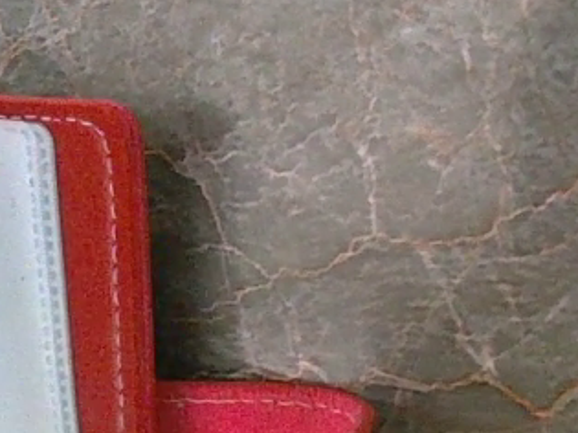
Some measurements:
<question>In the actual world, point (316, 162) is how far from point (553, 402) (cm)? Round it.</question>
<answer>Approximately 4 centimeters.</answer>
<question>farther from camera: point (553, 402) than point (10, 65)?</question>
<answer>No.</answer>
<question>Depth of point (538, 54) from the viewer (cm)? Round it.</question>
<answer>Approximately 8 centimeters.</answer>
